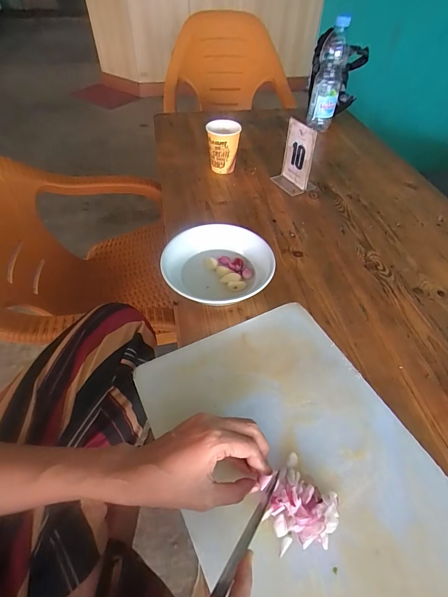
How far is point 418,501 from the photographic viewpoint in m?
0.31

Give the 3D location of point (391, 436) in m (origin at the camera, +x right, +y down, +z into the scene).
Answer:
(0.178, 0.147, 0.346)

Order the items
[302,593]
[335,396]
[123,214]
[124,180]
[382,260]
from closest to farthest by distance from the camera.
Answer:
[302,593] → [335,396] → [382,260] → [124,180] → [123,214]

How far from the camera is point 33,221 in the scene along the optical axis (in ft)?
3.01

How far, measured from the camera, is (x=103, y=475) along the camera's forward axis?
0.28 meters

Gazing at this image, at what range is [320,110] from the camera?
0.82m

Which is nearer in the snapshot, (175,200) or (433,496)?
(433,496)

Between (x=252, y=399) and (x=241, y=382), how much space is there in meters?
0.02

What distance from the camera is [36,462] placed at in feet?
0.93

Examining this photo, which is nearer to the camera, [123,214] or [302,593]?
[302,593]

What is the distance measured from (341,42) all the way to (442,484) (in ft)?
2.73

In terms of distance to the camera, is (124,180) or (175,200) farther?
(124,180)

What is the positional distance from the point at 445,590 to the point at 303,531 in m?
0.12

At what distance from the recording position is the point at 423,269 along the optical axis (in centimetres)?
52.4

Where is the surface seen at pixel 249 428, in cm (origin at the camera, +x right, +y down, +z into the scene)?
(2.4, 12.2, 30.7)

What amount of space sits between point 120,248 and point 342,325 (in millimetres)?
797

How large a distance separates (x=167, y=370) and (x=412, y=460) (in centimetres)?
28.0

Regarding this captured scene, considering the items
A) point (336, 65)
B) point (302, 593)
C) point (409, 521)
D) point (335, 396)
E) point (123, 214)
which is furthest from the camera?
point (123, 214)

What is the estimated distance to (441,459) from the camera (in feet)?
1.12

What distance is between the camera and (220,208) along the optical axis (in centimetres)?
64.7

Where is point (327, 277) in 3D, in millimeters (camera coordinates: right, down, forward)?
(165, -34, 517)

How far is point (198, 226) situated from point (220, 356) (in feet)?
0.70

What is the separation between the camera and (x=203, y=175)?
71.9 cm
